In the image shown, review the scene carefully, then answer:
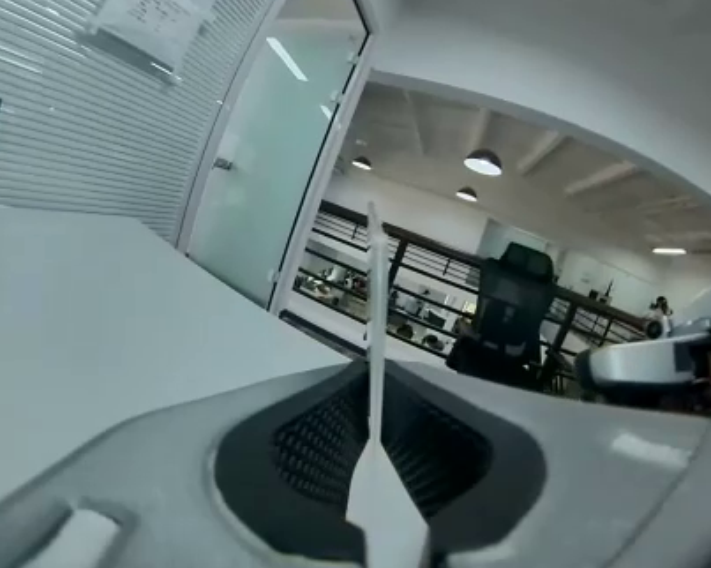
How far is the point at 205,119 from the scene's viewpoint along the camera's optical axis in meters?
0.847

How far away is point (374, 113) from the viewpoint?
4773mm

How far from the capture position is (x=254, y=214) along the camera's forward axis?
1971 millimetres

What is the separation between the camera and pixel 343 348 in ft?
7.198

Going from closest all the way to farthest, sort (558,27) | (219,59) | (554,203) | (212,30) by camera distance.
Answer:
1. (212,30)
2. (219,59)
3. (558,27)
4. (554,203)

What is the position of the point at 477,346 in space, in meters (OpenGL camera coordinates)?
(0.738, -0.407, -1.562)

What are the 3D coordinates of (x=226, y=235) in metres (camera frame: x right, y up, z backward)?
(-1.063, 0.369, -2.071)

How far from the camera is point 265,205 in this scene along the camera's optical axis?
1935 mm

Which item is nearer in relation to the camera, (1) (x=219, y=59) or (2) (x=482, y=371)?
(1) (x=219, y=59)

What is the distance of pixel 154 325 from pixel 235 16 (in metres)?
1.112

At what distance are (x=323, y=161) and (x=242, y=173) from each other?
70.5cm

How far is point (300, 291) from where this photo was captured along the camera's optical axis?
2.467 meters

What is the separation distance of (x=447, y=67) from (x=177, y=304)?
7.274 feet

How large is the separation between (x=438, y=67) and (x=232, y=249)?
2193 mm

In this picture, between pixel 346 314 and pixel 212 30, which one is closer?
pixel 212 30

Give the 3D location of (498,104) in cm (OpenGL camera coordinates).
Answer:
(106.9, 130.8, -152.9)

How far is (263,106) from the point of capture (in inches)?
70.33

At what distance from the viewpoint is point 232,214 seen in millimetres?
2026

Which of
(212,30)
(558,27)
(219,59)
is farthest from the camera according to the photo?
(558,27)

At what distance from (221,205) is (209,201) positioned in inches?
5.67

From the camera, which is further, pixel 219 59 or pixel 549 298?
pixel 549 298

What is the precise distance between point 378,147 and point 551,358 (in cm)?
510.6

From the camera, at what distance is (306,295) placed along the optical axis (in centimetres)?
246.2
